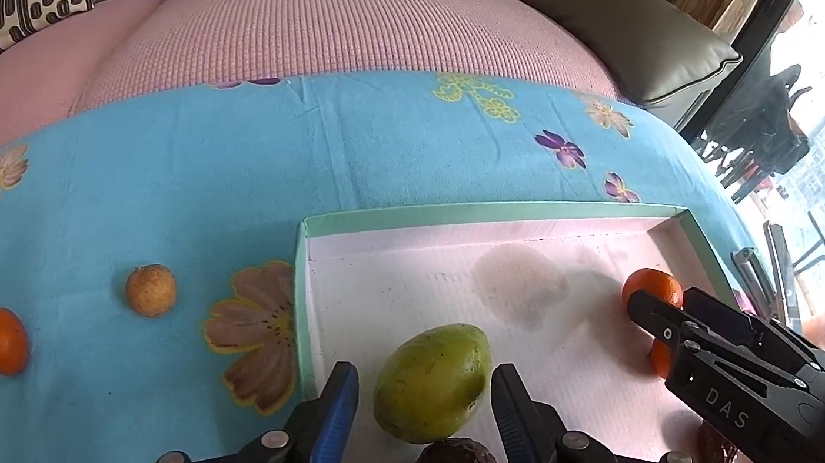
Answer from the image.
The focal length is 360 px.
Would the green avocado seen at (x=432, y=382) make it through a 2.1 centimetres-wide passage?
no
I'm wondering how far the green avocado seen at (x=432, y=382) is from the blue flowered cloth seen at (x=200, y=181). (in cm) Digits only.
17.1
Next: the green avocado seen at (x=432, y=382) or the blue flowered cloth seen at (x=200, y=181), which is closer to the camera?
green avocado
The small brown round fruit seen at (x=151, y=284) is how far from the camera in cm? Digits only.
12.5
